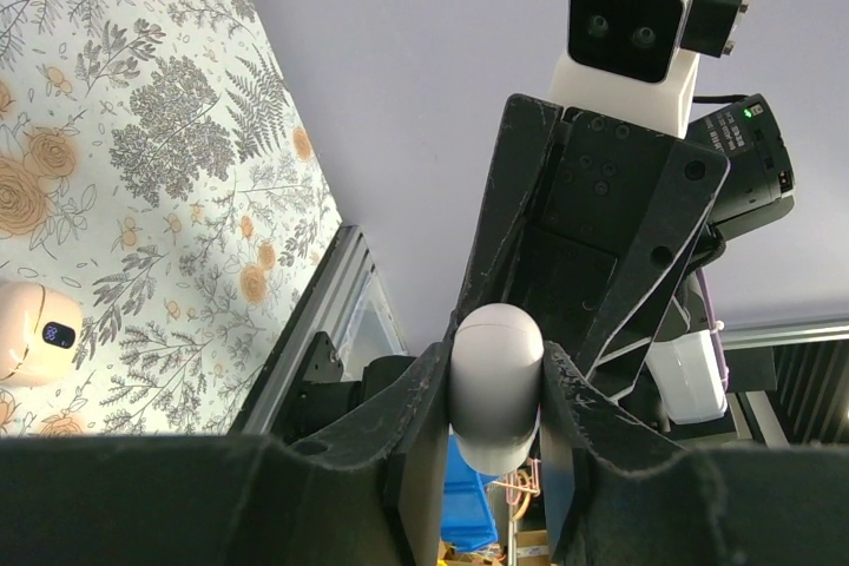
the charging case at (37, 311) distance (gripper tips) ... 268 millimeters
